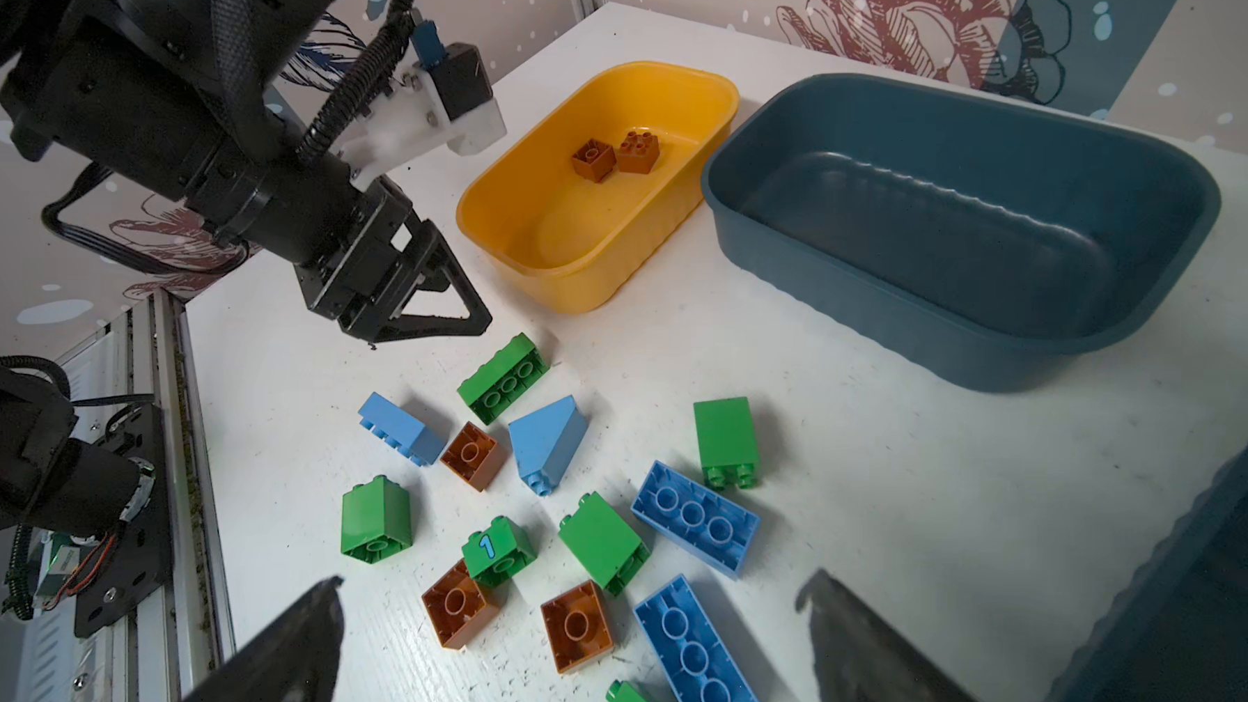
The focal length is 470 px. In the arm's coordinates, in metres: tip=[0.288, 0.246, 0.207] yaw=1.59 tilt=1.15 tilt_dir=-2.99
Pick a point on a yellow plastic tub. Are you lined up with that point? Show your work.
Yellow plastic tub: at (567, 235)
Spot straight below the gripper: (670, 674)
Gap right in the image ≈ -0.057 m
Gap up in the image ≈ 0.324 m
Image right, in the arm's axes = (cos(yaw), sin(yaw)) = (cos(1.59), sin(1.59)) = (-0.019, 1.000)
Image up, in the arm's axes = (-sin(yaw), cos(yaw)) = (-1.000, -0.019)
Move = gap right · image right + gap up · image up = -0.057 · (-0.019, 1.000) + 0.324 · (-1.000, -0.019) = (-0.323, -0.063) m
Goal = tip + move = (0.288, 0.246) + (-0.323, -0.063) = (-0.035, 0.183) m
Length of the move = √((-0.323)² + (-0.063)²) = 0.329 m
Lined up (within 0.02 m)? 0.329 ≥ 0.02, so no
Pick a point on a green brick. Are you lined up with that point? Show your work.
Green brick: at (517, 365)
Spot straight below the gripper: (670, 674)
Gap right in the image ≈ -0.091 m
Gap up in the image ≈ 0.182 m
Image right, in the arm's axes = (cos(yaw), sin(yaw)) = (cos(1.59), sin(1.59)) = (-0.019, 1.000)
Image up, in the arm's axes = (-sin(yaw), cos(yaw)) = (-1.000, -0.019)
Move = gap right · image right + gap up · image up = -0.091 · (-0.019, 1.000) + 0.182 · (-1.000, -0.019) = (-0.180, -0.094) m
Goal = tip + move = (0.288, 0.246) + (-0.180, -0.094) = (0.108, 0.152) m
Length of the move = √((-0.180)² + (-0.094)²) = 0.203 m
Lined up (within 0.02 m)? 0.203 ≥ 0.02, so no
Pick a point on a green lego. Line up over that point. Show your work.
Green lego: at (600, 537)
Spot straight below the gripper: (670, 674)
Gap right in the image ≈ -0.030 m
Gap up in the image ≈ 0.060 m
Image right, in the arm's axes = (cos(yaw), sin(yaw)) = (cos(1.59), sin(1.59)) = (-0.019, 1.000)
Image up, in the arm's axes = (-sin(yaw), cos(yaw)) = (-1.000, -0.019)
Move = gap right · image right + gap up · image up = -0.030 · (-0.019, 1.000) + 0.060 · (-1.000, -0.019) = (-0.059, -0.031) m
Goal = tip + move = (0.288, 0.246) + (-0.059, -0.031) = (0.229, 0.215) m
Length of the move = √((-0.059)² + (-0.031)²) = 0.067 m
Lined up to begin with (within 0.02 m)? 0.067 ≥ 0.02, so no
